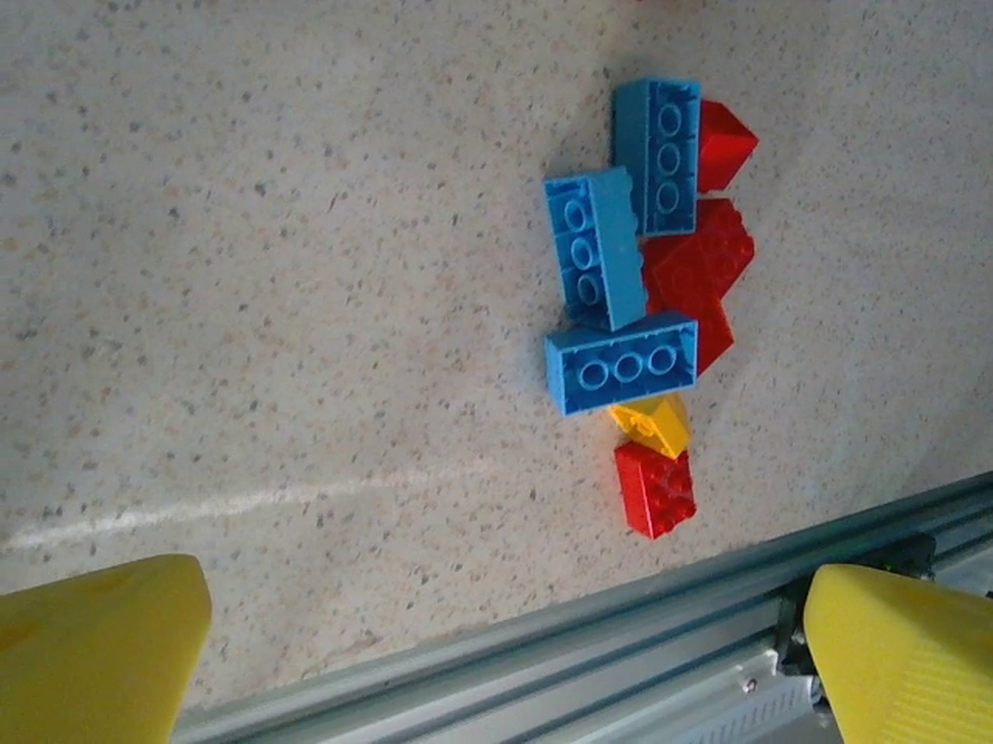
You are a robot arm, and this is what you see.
**Question:** In the image from the wrist camera, what shift lines the gripper up on the metal rail near (621, 659) (millimetres)?
**Answer:** right: 68 millimetres, then down: 234 millimetres

**Question:** i need the depth for the metal rail near (621, 659)
Use millimetres.
**Answer:** 348 millimetres

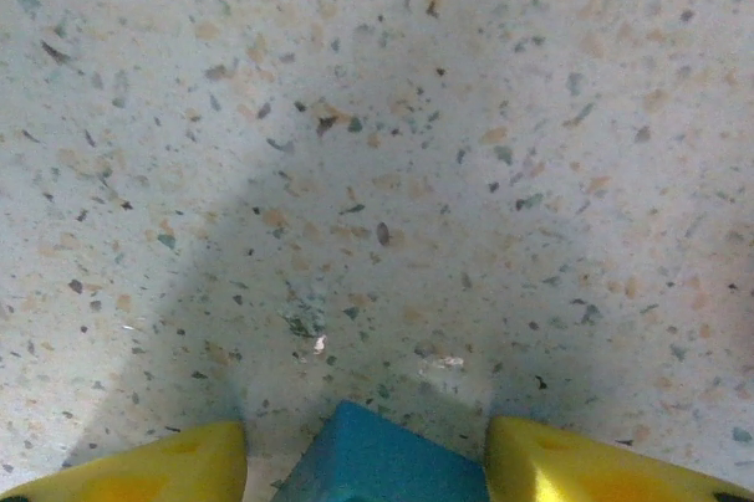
**Question:** i need the depth for the blue brick near (375, 483)
Use millimetres.
**Answer:** 77 millimetres

